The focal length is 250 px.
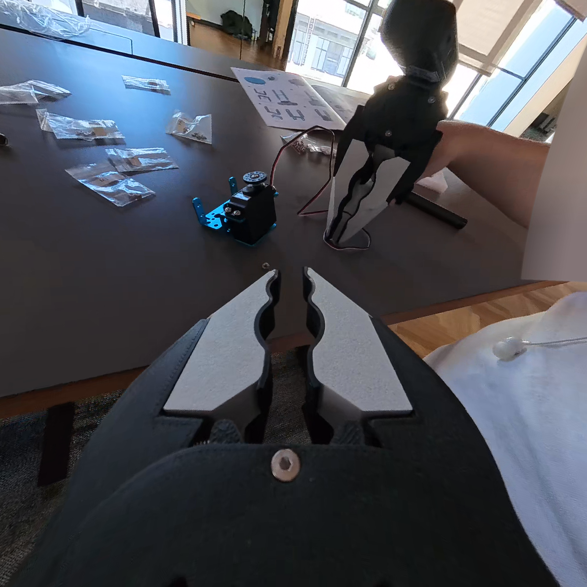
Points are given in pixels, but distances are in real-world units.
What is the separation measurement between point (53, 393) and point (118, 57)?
22.43 inches

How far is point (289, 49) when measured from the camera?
9.762 feet

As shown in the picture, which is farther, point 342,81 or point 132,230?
point 342,81

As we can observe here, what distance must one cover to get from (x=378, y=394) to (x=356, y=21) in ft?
14.690

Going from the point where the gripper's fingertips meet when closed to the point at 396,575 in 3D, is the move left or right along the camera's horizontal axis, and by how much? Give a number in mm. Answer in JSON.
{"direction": "right", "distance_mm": 16}

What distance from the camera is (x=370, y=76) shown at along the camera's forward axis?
3.516 metres

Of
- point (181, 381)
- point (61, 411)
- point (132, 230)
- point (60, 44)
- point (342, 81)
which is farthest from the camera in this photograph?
point (342, 81)

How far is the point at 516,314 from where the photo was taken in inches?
67.91

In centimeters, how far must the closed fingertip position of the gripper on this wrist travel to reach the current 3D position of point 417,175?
17.7

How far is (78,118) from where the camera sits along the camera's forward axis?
29.0 cm

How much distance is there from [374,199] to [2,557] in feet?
4.001

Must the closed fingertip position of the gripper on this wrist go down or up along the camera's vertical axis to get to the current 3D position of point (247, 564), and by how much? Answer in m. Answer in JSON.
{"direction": "down", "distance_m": 0.057}

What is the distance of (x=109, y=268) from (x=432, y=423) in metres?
0.222

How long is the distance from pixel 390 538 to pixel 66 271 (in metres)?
0.233

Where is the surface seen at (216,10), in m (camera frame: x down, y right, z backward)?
(-4.569, -1.237, -3.977)

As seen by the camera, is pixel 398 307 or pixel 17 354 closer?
pixel 17 354

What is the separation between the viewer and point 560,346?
0.498 ft

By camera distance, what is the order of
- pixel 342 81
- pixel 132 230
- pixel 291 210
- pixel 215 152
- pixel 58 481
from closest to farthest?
pixel 132 230, pixel 291 210, pixel 215 152, pixel 58 481, pixel 342 81

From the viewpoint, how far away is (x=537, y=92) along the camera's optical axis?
4.032 meters

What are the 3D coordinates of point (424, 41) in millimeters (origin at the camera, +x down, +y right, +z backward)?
(-162, 84, -159)

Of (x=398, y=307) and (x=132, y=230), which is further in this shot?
(x=398, y=307)

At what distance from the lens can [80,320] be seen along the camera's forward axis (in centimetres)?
16.1

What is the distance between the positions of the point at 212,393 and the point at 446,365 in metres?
0.189

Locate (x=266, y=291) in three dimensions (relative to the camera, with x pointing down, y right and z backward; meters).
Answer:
(-0.001, -0.012, -0.112)

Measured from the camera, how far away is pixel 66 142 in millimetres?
259

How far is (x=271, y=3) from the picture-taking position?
13.385 ft

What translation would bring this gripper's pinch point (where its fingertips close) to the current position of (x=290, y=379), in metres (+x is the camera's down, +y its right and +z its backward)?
(0.402, -0.012, -0.953)
